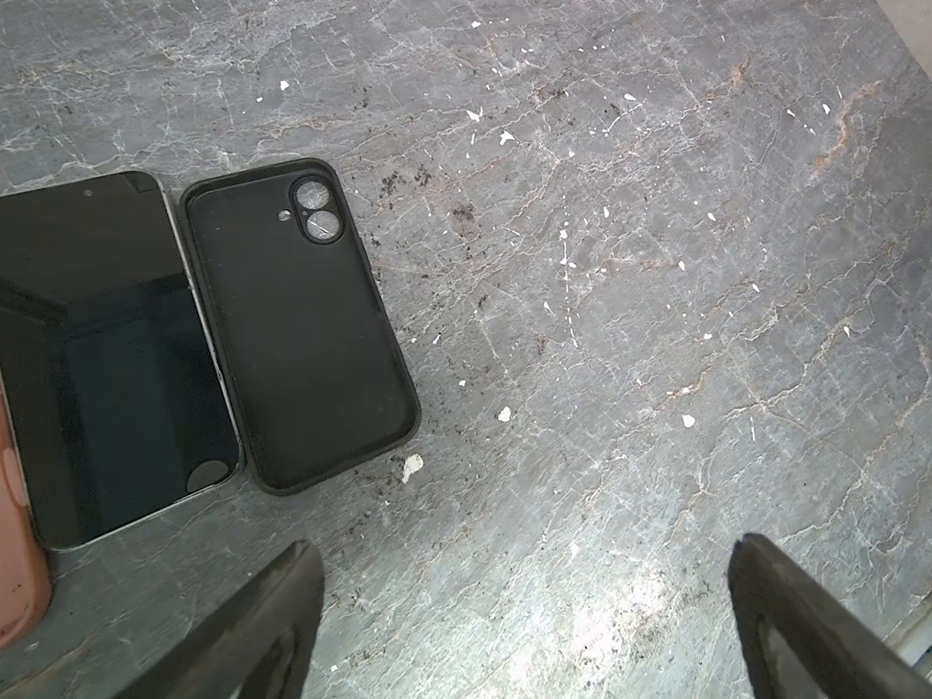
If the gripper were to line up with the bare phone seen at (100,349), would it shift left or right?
Easy: left.
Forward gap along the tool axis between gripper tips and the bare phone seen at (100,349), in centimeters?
Estimated 11.0 centimeters.
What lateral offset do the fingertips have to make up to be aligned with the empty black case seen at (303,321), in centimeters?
11.0 centimeters left, more or less.
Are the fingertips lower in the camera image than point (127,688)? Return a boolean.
False.
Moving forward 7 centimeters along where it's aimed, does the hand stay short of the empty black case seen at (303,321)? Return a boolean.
true
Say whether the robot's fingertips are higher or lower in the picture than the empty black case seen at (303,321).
The robot's fingertips are lower in the picture.
